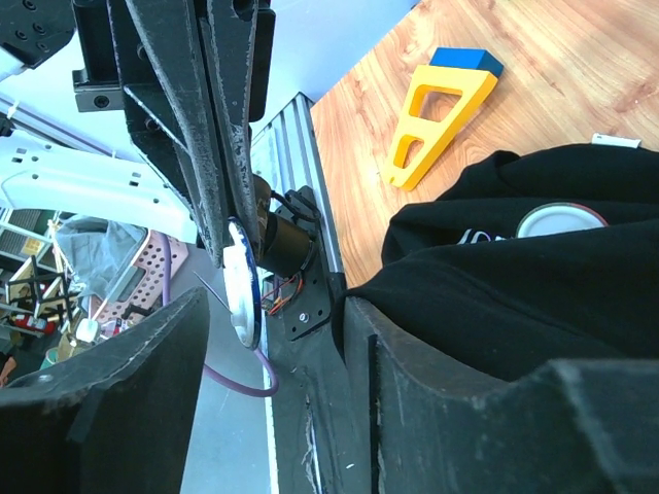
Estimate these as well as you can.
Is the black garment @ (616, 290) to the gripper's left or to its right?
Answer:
Right
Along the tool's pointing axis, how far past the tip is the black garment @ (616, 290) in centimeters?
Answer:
3.1 cm
